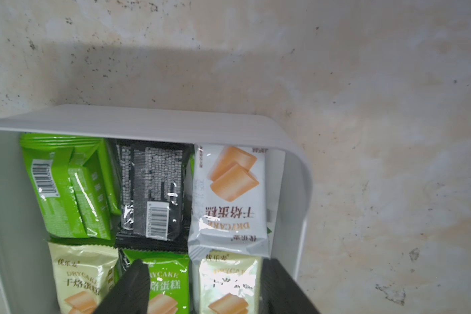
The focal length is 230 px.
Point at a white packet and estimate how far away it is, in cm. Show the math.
Position in the image: (229, 196)
Edges: (192, 203), (265, 201)
Span in pixels = √((265 - 192)² + (203 - 201)²) = 73 px
True span ≈ 4.7 cm
Distance from the camera = focal length · true span / span in pixels = 230 · 4.7 / 73 = 14.8 cm
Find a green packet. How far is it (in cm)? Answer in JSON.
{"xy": [167, 310], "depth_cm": 16.6}
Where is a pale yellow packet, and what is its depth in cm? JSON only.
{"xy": [82, 264], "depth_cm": 16.4}
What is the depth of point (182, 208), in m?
0.15
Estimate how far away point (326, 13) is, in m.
0.14
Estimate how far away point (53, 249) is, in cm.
16.5
